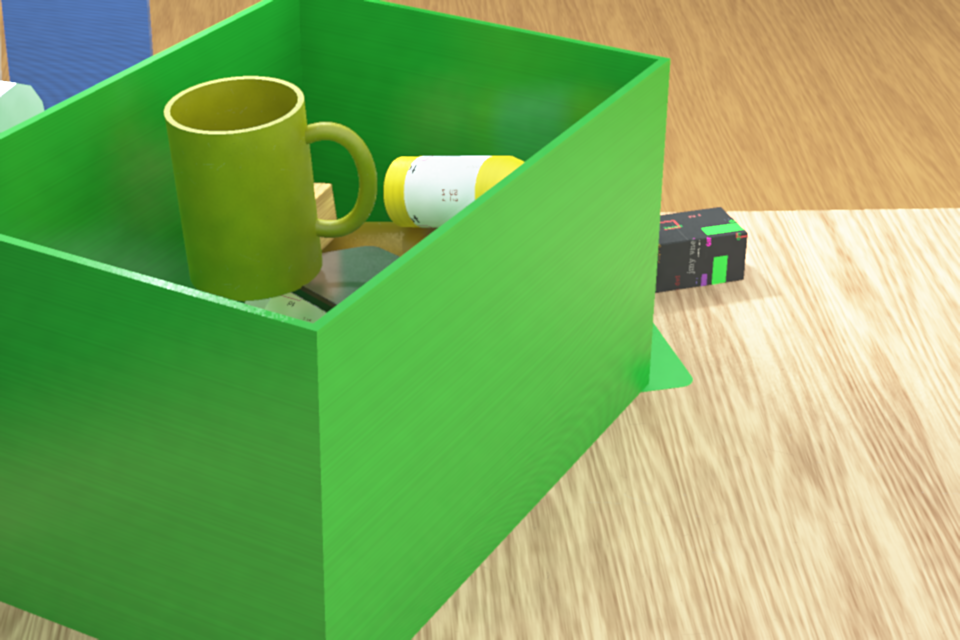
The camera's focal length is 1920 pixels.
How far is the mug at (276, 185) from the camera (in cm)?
109.3
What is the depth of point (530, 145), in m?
1.187
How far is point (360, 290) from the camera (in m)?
0.859
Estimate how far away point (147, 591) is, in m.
0.954
